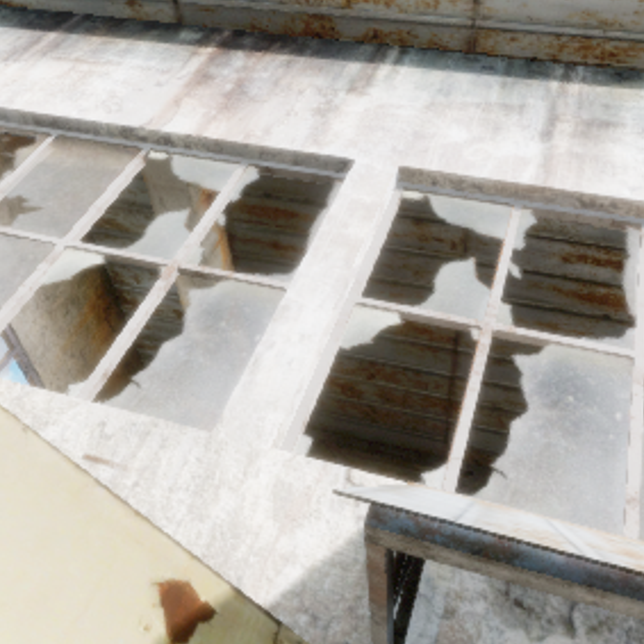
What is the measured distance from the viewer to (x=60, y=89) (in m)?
6.75

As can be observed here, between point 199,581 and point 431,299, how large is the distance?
748 centimetres

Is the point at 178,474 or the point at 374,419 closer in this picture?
the point at 178,474

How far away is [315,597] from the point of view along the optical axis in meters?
3.41

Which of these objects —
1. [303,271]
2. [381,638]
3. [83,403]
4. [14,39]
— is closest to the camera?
[381,638]

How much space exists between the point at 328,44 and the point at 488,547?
608cm

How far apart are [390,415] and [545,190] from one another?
685cm

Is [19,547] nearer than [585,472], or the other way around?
[19,547]

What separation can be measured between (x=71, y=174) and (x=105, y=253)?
5.04 m

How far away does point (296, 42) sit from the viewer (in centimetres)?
708

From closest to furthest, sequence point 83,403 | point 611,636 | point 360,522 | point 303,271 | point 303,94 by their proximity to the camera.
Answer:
point 611,636 → point 360,522 → point 83,403 → point 303,271 → point 303,94

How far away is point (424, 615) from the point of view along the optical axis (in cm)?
331

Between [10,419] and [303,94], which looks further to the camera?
[303,94]

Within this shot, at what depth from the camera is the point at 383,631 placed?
2.53m

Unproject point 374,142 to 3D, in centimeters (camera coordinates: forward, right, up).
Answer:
(582, 43, 148)

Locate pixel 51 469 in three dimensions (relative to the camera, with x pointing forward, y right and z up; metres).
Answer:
(2.02, -0.73, -0.39)

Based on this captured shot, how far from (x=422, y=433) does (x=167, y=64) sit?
281 inches

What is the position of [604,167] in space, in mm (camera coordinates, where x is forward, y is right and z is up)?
(5385, 2148, 1188)

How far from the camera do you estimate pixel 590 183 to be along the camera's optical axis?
5270mm

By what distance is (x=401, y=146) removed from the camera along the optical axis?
5.75m

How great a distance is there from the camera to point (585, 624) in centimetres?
322

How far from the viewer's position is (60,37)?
24.6ft

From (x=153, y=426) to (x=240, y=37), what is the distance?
183 inches
